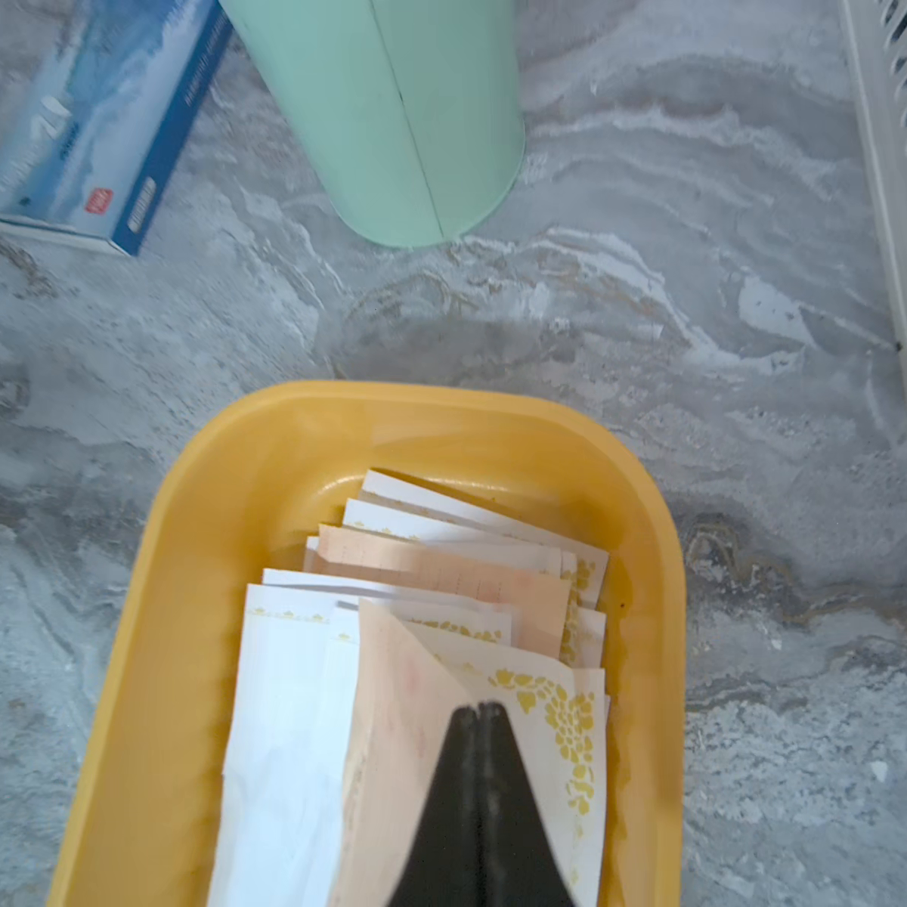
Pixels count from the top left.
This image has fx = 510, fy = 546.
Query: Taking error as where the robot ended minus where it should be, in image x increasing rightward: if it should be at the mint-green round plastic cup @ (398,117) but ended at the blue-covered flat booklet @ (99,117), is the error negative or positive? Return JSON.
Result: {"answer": "negative"}
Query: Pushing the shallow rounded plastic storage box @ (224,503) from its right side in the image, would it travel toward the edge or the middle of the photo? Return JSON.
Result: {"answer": "the edge"}
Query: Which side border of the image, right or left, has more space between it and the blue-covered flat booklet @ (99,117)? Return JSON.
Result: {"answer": "right"}
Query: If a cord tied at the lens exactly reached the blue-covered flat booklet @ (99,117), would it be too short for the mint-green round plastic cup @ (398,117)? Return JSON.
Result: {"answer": "no"}
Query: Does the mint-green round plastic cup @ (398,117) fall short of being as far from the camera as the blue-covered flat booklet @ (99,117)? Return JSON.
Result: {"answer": "yes"}
